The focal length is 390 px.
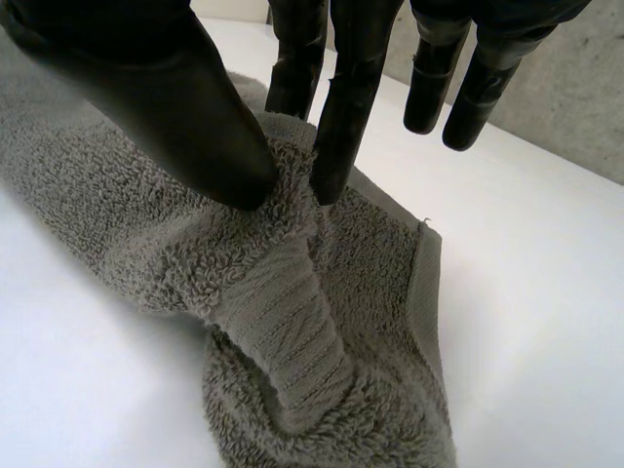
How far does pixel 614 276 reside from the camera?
35.2 cm

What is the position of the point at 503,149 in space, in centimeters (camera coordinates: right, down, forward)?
(28.3, -11.8, 55.5)

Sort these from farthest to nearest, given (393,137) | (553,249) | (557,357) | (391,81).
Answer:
(391,81) → (393,137) → (553,249) → (557,357)

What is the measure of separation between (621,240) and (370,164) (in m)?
0.285

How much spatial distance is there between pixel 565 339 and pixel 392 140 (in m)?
0.301

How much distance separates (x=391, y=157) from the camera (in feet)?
1.475

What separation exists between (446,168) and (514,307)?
215mm

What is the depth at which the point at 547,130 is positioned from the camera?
1.965 ft

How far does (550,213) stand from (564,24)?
1.056 feet

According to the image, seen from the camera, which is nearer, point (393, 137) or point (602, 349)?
point (602, 349)

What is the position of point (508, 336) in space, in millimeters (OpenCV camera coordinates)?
(141, 75, 268)

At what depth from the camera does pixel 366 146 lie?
0.459 meters

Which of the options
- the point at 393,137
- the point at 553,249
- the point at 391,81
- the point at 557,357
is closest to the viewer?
the point at 557,357

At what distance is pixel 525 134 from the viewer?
0.624 metres

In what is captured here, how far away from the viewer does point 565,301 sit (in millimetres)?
307

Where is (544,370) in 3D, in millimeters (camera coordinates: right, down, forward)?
(157, 93, 254)

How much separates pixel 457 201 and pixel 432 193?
0.090 ft

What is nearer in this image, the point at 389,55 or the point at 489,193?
the point at 489,193

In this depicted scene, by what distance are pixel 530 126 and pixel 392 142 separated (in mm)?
288

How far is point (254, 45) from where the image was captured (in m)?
0.733

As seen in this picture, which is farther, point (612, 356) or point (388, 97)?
point (388, 97)

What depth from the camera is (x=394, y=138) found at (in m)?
0.498

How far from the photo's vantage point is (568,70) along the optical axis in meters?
0.560
